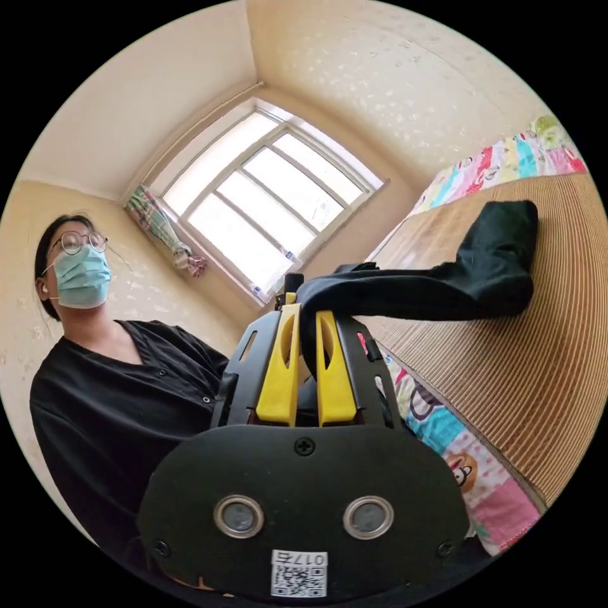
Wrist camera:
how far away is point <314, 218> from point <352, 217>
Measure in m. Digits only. 0.37
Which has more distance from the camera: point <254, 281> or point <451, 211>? point <254, 281>
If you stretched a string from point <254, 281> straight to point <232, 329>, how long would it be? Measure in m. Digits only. 0.50
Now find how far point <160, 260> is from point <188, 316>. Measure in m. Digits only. 0.69
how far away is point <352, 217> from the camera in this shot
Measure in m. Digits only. 1.44
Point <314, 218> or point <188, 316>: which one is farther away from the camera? point <314, 218>
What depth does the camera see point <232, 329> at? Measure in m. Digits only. 1.52
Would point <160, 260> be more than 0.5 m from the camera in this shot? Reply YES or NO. YES
